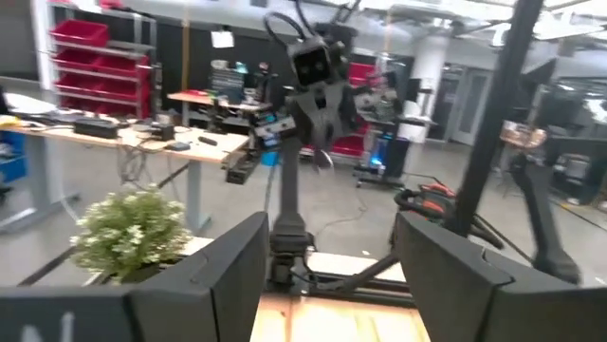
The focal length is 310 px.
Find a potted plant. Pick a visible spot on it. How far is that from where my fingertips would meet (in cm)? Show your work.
Where the fingertips would meet: pixel (334, 227), depth ≈ 11.0 cm
Potted plant: pixel (133, 233), depth ≈ 53.5 cm
Ahead = object depth - fingertip depth = 53.5 - 11.0 = 42.5 cm
Right of the fingertips ≈ -31.3 cm
Down from the fingertips ≈ 8.5 cm
Straight-line distance = sqrt(ahead^2 + right^2 + down^2) = sqrt(42.5^2 + (-31.3)^2 + 8.5^2) = 53.5 cm
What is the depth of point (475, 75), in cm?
451.5
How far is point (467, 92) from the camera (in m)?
4.566
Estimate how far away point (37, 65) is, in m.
3.954
